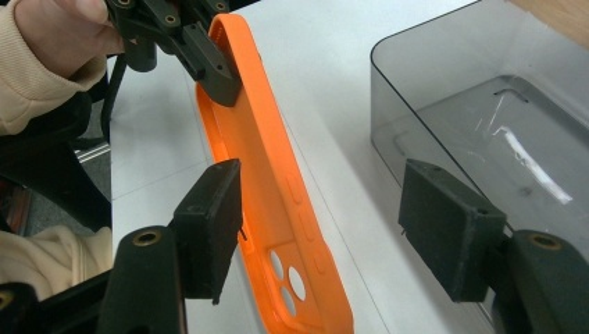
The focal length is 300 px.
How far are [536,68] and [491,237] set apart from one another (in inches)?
12.53

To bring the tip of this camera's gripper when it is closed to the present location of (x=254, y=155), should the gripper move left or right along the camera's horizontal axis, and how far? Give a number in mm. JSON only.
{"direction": "left", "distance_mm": 29}

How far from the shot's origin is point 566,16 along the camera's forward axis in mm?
259

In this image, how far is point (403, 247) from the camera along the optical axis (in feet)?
0.770

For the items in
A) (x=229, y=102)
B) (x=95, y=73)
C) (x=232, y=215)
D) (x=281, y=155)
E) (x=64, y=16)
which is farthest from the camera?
(x=95, y=73)

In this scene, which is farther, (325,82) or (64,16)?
(325,82)

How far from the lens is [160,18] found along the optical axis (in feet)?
0.490

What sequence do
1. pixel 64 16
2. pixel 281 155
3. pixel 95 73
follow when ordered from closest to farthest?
1. pixel 281 155
2. pixel 64 16
3. pixel 95 73

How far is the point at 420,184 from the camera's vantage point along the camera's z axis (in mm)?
89

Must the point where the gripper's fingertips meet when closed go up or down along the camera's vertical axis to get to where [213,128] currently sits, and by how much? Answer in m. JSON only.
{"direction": "up", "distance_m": 0.031}

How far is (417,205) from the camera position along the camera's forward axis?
91 mm

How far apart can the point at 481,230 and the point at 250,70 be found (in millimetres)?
97

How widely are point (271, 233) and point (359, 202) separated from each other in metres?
0.119

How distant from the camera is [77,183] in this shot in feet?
1.524

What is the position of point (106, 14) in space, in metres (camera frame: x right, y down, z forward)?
(-0.096, -0.078, 0.153)

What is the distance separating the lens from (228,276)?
249mm

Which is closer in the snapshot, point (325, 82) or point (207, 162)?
point (207, 162)

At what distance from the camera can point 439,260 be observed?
0.262 ft

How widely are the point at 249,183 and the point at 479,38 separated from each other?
224mm

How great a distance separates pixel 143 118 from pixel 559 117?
426 millimetres

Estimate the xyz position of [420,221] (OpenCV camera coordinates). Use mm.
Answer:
(38, 17, 90)

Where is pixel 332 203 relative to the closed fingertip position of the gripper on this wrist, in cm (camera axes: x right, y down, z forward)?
(2.5, 2.6, 15.2)

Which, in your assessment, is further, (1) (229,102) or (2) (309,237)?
(1) (229,102)

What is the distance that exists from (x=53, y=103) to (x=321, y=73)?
27.7 cm

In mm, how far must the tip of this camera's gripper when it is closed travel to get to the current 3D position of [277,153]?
19

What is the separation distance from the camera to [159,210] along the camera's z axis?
0.294 meters

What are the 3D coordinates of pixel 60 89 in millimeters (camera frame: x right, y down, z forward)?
(-212, -70, 273)
